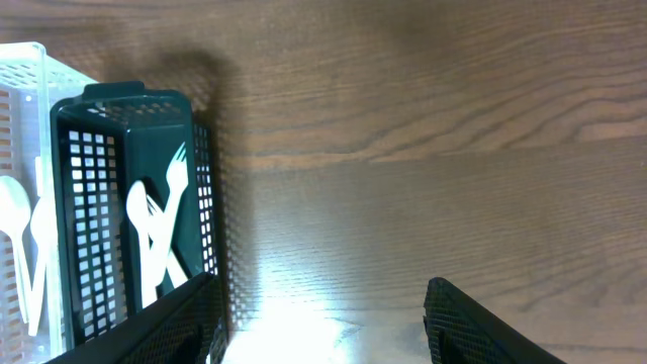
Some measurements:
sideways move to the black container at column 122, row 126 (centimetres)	21.7 to the left
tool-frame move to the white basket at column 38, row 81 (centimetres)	25.0 to the left, 3.2 up, 22.4 forward
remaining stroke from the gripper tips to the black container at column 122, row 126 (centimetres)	27.3
